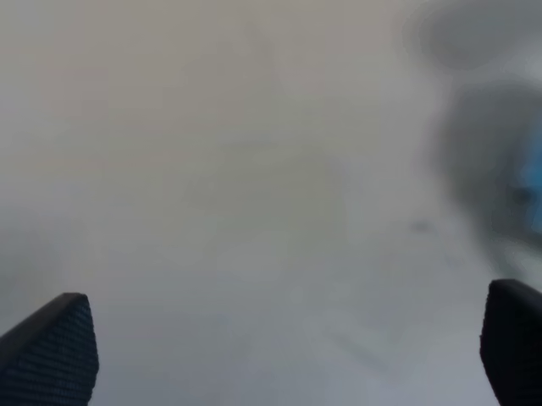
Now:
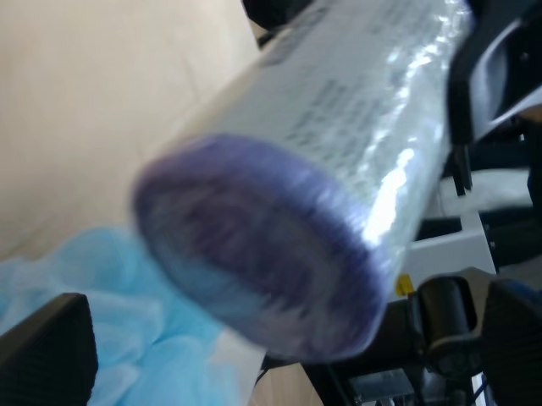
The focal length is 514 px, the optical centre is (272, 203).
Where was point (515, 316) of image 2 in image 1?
on the gripper
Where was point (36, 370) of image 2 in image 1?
on the gripper
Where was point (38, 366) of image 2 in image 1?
on the gripper
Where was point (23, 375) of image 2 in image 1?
on the gripper
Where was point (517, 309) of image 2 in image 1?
on the gripper
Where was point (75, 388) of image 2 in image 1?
on the gripper
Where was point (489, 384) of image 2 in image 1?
on the gripper
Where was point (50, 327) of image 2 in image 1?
on the gripper
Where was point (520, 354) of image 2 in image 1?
on the gripper
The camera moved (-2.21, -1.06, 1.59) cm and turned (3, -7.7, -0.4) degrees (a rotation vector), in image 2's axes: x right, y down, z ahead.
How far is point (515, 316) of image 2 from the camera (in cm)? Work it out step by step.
Match in image 1: it moves with the camera, so can't triangulate
Depth by eye ≈ 9.9 cm
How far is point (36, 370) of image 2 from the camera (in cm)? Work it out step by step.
Match in image 1: it moves with the camera, so can't triangulate
Depth by eye ≈ 8.6 cm
